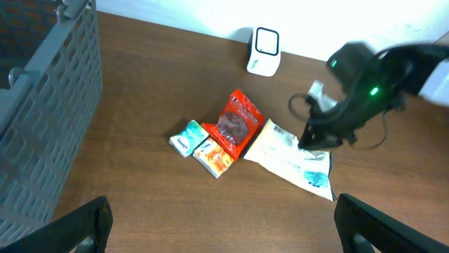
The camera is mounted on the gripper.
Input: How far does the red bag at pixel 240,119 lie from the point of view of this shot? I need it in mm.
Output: 544 millimeters
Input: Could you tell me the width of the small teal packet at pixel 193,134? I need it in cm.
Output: 4.7 centimeters
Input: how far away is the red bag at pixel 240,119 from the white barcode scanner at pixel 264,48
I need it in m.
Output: 0.246 meters
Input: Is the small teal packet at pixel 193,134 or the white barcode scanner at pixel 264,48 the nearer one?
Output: the small teal packet
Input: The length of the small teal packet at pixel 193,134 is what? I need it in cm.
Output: 7.5 centimeters
